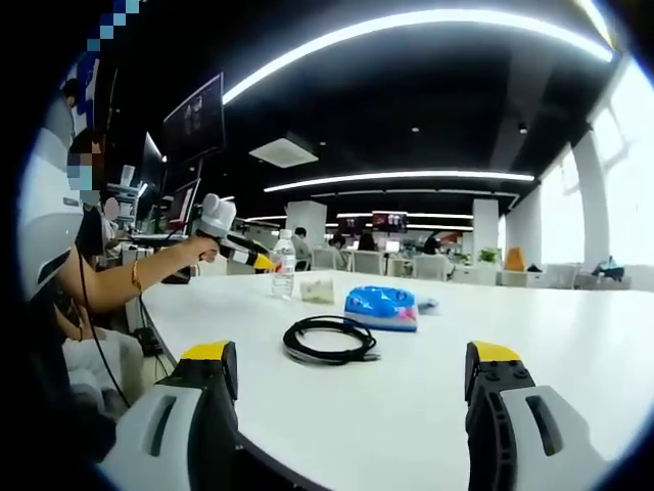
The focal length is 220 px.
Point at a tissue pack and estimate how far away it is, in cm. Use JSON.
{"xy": [382, 308], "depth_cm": 38.0}
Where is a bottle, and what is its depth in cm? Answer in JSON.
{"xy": [284, 266], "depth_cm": 54.9}
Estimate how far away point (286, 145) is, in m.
3.434
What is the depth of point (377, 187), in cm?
486.4
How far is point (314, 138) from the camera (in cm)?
338.3
